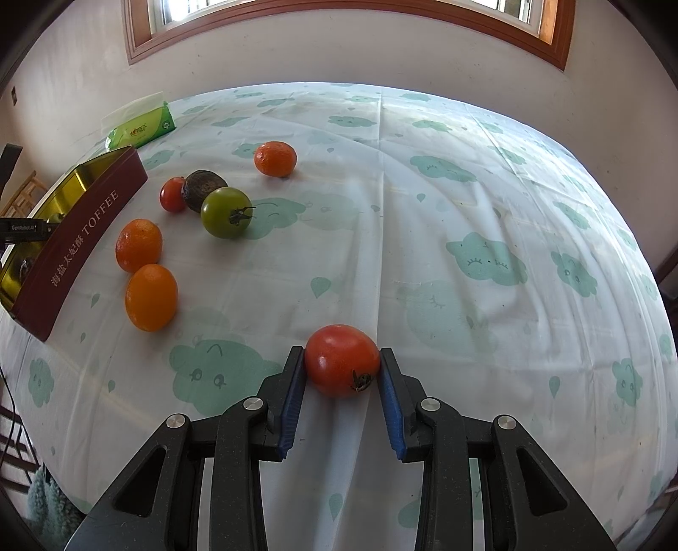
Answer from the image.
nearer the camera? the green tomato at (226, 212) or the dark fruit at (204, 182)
The green tomato, I think.

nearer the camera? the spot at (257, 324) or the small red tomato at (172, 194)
The spot at (257, 324), I think.

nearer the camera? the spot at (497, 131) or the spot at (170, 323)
The spot at (170, 323), I think.

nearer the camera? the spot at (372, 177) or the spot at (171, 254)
The spot at (171, 254), I think.

